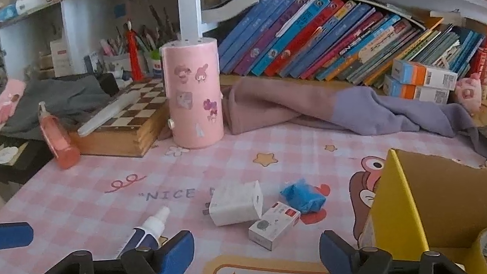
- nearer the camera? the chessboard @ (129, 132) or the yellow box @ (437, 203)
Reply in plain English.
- Looking at the chessboard @ (129, 132) and the yellow box @ (437, 203), the camera sits closer to the yellow box.
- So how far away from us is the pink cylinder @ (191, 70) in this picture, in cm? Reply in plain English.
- The pink cylinder @ (191, 70) has a depth from the camera of 37.1 cm.
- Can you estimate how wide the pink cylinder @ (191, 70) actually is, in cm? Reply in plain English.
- For the pink cylinder @ (191, 70), the width is 7.9 cm.
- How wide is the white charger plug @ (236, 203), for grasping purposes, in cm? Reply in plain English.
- The white charger plug @ (236, 203) has a width of 5.7 cm.
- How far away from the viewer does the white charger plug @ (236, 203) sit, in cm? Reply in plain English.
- The white charger plug @ (236, 203) has a depth from the camera of 28.9 cm.
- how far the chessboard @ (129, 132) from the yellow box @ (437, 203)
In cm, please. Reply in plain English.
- The vector from the chessboard @ (129, 132) to the yellow box @ (437, 203) has a length of 40.8 cm.
